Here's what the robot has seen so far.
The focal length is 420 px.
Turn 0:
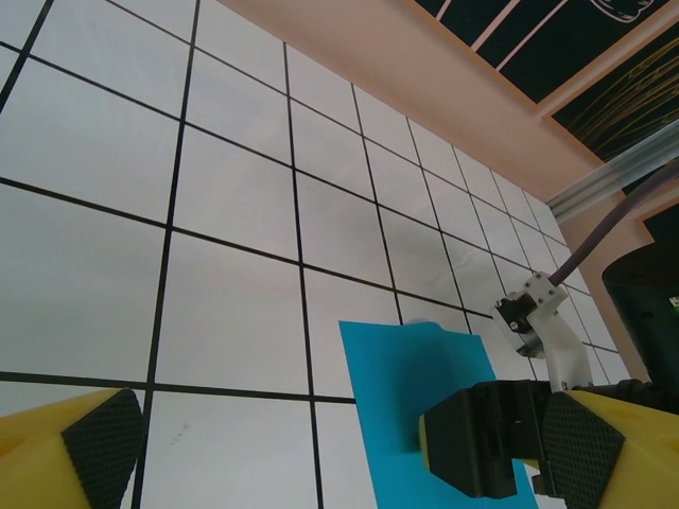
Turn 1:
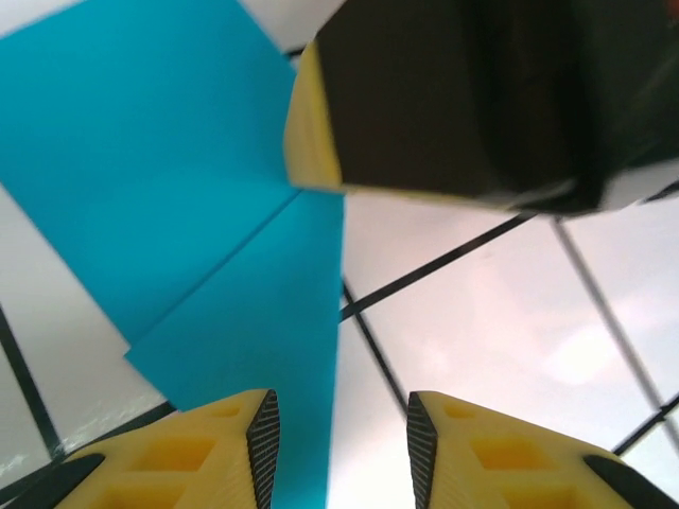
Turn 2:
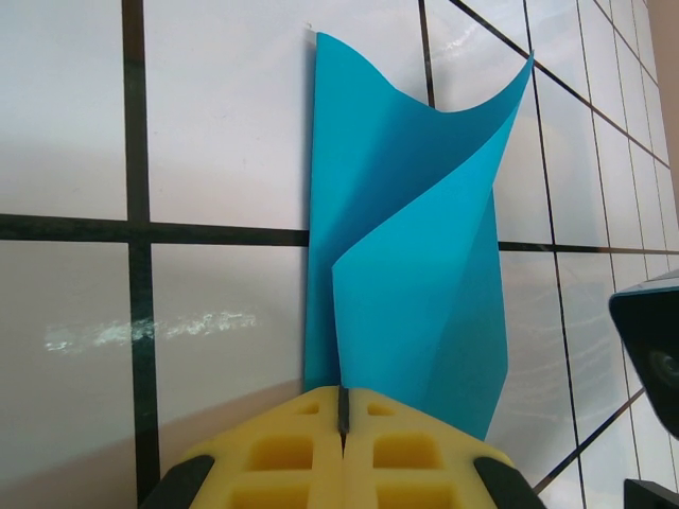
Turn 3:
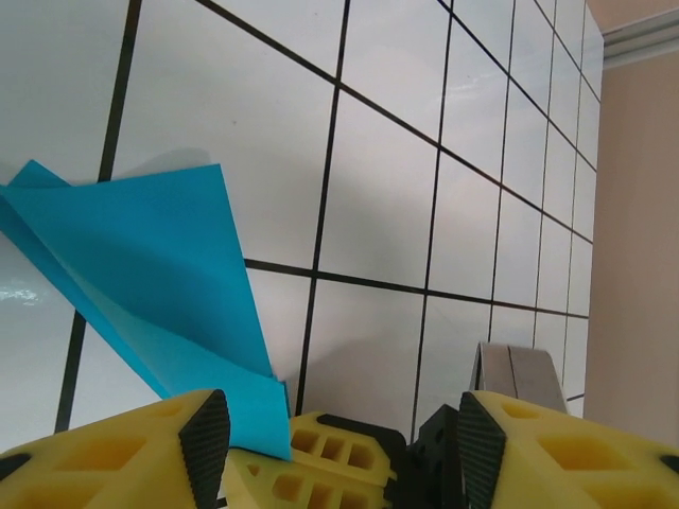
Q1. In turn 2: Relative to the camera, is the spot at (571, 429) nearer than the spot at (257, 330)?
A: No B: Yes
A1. A: No

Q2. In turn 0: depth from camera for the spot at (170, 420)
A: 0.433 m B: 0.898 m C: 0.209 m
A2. C: 0.209 m

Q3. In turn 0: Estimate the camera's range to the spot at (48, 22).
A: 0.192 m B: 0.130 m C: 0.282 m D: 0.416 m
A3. C: 0.282 m

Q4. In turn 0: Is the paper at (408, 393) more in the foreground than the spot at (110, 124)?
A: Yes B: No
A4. B: No

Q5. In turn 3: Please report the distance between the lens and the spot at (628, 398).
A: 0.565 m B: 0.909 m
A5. A: 0.565 m

